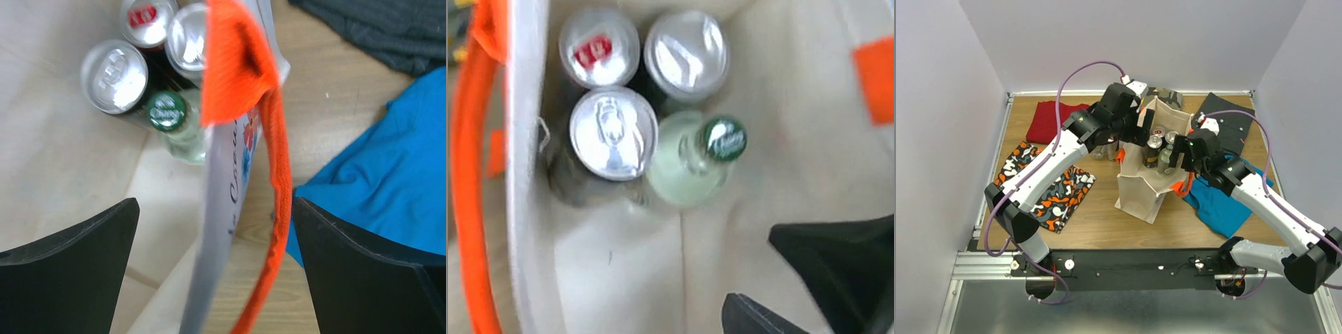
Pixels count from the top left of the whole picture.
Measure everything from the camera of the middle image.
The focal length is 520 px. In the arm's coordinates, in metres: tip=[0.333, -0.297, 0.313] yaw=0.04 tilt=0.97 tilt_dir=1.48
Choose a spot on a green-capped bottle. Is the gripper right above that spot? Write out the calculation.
Green-capped bottle: at (695, 156)
Where the gripper would land: (528, 291)
Offset right in the picture ≈ 0.090 m
Offset up in the picture ≈ 0.081 m
Picture right, in the arm's axes = (cos(yaw), sin(yaw)) = (cos(0.04), sin(0.04)) = (0.999, 0.040)
Picture up, in the arm's axes = (-sin(yaw), cos(yaw)) = (-0.040, 0.999)
Move = offset right · picture right + offset up · picture up = 0.090 · (0.999, 0.040) + 0.081 · (-0.040, 0.999) = (0.087, 0.085) m
New position = tip + move = (0.333, -0.297) + (0.087, 0.085) = (0.420, -0.212) m
Length of the move = √(0.087² + 0.085²) = 0.122 m
Lined up (within 0.02 m)? 0.122 ≥ 0.02, so no
